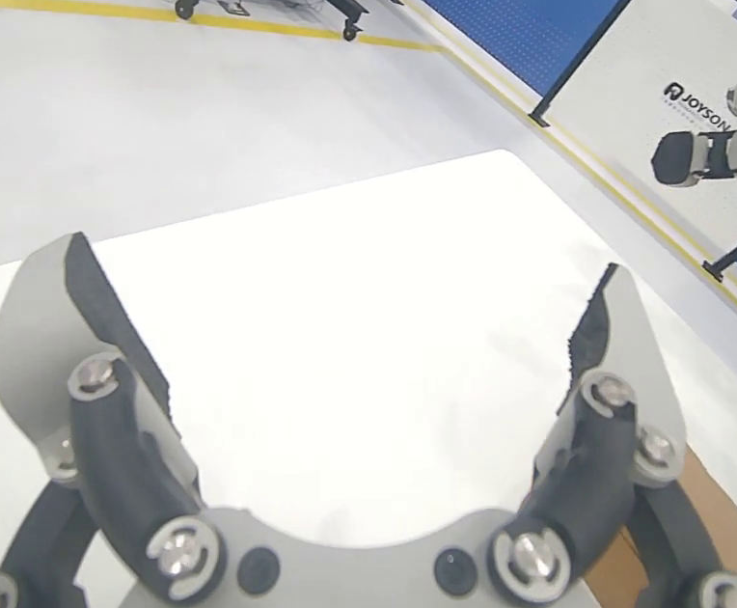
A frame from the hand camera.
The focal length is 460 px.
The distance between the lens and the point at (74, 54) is 4.3 ft.
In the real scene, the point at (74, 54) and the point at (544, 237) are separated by 4.9 ft, point to point.
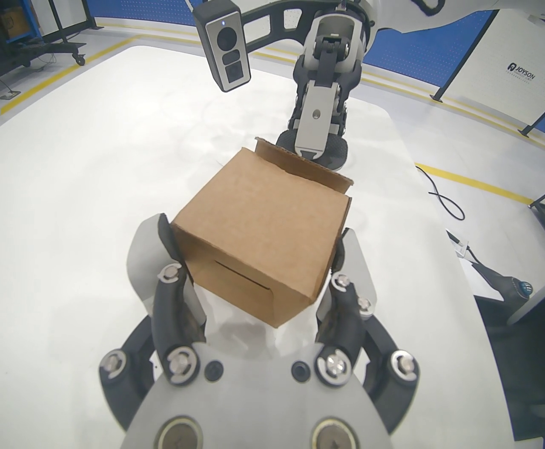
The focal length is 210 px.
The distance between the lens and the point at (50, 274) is 0.5 ft.
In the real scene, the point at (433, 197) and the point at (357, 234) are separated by 4.9 ft, point to point.
